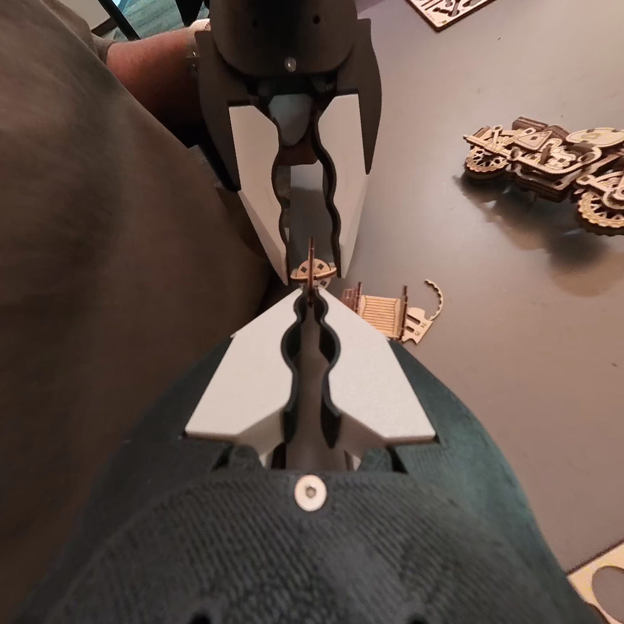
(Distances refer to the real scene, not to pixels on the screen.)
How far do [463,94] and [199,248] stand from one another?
0.910 ft

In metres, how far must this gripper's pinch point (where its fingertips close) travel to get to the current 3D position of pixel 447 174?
0.170

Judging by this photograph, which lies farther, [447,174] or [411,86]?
[411,86]

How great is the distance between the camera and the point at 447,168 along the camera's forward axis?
225 millimetres

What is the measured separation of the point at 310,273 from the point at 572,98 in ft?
0.851

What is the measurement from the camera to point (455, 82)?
0.822 ft

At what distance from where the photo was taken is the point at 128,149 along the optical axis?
0.619 ft

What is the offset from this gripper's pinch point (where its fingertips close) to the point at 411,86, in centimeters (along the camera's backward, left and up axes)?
(-11.4, -10.2, 21.5)

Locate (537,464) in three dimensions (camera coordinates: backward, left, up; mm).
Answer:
(-148, -127, -86)

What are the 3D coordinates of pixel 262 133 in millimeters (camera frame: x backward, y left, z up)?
(-144, 27, 98)

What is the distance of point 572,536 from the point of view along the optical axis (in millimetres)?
135

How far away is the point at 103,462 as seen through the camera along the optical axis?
13.2cm

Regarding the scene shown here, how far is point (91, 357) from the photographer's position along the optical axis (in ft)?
0.450

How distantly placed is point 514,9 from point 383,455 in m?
0.421

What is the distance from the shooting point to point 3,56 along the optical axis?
0.139 metres

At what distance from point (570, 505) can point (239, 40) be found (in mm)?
292

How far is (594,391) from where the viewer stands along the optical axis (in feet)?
0.492

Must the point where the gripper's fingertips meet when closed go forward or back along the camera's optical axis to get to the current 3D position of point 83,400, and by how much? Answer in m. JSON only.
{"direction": "back", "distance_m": 0.022}

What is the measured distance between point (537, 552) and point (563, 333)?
0.553ft

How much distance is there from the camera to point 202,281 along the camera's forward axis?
192 mm

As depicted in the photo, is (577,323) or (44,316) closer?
(44,316)

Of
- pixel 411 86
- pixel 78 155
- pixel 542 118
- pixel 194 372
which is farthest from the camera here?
pixel 411 86

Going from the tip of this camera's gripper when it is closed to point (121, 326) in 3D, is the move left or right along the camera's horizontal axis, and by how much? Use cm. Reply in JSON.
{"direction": "left", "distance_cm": 11.0}

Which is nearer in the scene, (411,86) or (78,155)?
(78,155)

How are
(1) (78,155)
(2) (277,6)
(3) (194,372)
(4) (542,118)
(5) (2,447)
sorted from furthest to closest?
(4) (542,118), (1) (78,155), (2) (277,6), (5) (2,447), (3) (194,372)

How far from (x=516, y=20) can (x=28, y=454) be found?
0.483 m

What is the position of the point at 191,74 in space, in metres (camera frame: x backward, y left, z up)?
(-0.221, 0.102, 0.201)
